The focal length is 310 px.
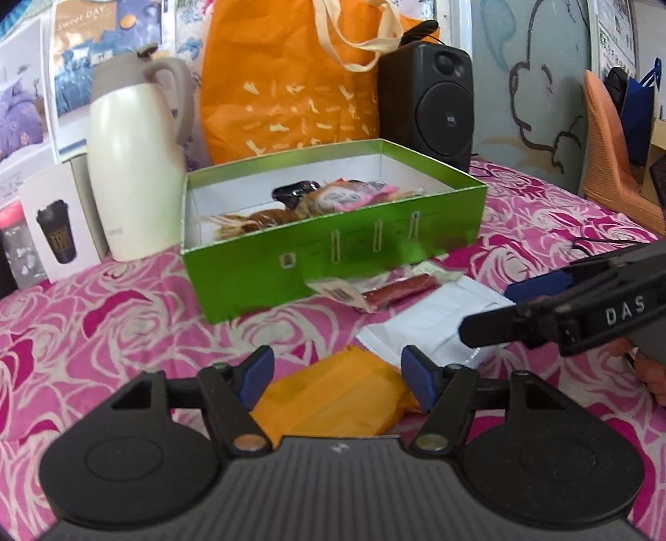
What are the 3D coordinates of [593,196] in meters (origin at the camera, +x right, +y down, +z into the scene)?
(0.855, -0.273, 0.778)

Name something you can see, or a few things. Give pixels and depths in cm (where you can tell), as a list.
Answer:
- pink cloth [125, 316]: 21.6 cm
- green box [333, 245]: 23.4 cm
- white packet [433, 329]: 18.4 cm
- orange packet [333, 406]

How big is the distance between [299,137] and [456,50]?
27.8 cm

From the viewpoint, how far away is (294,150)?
381mm

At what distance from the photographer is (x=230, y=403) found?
7.5cm

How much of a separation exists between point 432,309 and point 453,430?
14.4 cm

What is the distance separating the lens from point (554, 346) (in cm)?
18.0

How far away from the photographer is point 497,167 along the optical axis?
59.0 centimetres

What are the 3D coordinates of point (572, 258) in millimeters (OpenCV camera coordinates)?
(262, -20, 285)

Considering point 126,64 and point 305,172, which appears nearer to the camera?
point 126,64

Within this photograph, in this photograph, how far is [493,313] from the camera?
14.6cm

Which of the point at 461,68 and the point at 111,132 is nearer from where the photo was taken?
the point at 111,132

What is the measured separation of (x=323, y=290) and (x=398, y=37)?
0.351m

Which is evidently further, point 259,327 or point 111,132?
point 111,132

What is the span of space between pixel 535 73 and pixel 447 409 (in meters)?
0.976

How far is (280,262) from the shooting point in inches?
8.76

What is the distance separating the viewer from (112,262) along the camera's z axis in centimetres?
31.0

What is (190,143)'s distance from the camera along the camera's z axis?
38.4cm
